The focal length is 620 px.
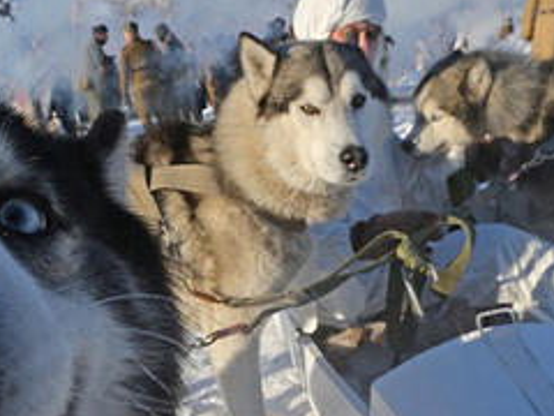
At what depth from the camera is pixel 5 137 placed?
57.7 inches

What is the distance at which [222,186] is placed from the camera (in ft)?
11.3

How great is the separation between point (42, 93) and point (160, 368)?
1.87 m

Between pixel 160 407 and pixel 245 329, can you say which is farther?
pixel 245 329

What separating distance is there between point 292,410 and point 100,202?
6.74 ft

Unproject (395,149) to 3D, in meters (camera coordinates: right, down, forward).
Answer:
(0.85, -0.39, 5.01)

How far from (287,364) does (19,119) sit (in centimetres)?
266

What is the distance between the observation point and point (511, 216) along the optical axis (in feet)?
14.7

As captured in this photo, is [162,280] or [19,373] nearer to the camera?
[19,373]

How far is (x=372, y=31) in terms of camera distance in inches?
213

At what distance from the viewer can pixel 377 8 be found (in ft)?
18.0

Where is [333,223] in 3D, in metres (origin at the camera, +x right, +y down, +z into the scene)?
(0.32, 0.12, 3.90)

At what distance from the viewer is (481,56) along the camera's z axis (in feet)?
16.2

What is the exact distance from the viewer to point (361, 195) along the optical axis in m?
4.47

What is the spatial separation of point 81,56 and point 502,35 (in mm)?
15853

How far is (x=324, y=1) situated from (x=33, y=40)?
28011mm

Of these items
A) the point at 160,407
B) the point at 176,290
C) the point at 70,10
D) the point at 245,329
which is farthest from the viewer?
the point at 70,10

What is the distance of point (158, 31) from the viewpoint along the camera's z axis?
17.6 metres

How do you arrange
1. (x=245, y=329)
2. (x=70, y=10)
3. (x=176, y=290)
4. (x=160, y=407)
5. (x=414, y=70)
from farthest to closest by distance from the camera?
(x=70, y=10), (x=414, y=70), (x=245, y=329), (x=176, y=290), (x=160, y=407)

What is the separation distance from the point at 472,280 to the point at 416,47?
85.0ft

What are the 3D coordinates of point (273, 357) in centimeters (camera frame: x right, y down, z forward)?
(-4, 101, 409)

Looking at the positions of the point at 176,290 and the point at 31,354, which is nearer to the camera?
the point at 31,354

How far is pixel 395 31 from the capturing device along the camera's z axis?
2782 centimetres
